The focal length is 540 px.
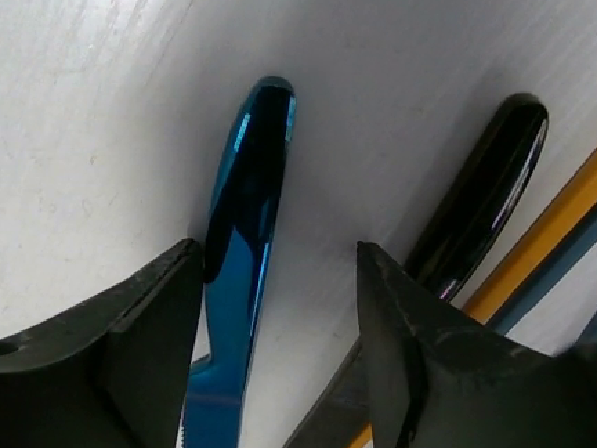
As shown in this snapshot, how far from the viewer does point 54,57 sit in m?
0.118

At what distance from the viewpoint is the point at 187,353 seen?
0.132 m

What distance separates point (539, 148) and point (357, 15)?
53mm

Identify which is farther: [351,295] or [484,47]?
[351,295]

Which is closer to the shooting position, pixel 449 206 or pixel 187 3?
pixel 187 3

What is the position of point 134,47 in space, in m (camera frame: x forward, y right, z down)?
(0.116, -0.036, -0.039)

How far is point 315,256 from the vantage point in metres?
0.150

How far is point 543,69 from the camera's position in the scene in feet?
0.384

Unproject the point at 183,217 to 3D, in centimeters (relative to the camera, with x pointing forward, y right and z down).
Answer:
(14.3, -3.0, -0.2)

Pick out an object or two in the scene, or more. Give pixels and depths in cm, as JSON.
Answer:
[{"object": "chopsticks", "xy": [585, 187], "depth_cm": 13.2}, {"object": "blue knife", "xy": [242, 242], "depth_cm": 14.3}]

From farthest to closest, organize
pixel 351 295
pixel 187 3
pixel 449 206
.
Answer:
pixel 351 295, pixel 449 206, pixel 187 3

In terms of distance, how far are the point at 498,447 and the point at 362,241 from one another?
3.67 inches

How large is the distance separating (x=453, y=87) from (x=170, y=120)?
66 mm

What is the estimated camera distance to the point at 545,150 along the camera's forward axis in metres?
0.129

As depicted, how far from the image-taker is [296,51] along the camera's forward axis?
116 mm

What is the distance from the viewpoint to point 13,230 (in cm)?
14.7

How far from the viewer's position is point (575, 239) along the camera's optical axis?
143 mm

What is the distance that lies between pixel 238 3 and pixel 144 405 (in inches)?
3.17
